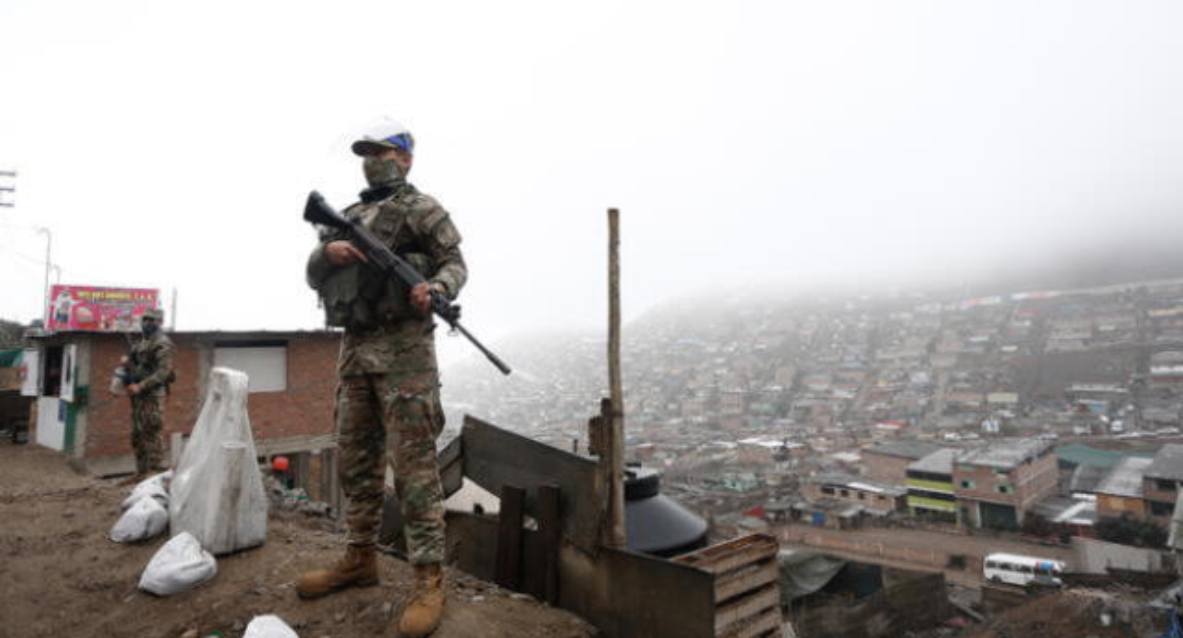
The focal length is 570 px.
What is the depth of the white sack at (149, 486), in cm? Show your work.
Endpoints: (122, 502), (168, 492)
Physical size: about 36.1 cm
Apparent size = sqrt((168 - 122)^2 + (502 - 492)^2) = 47 px
Distance = focal length * physical size / apparent size = 570 * 36.1 / 47 = 437.8 cm
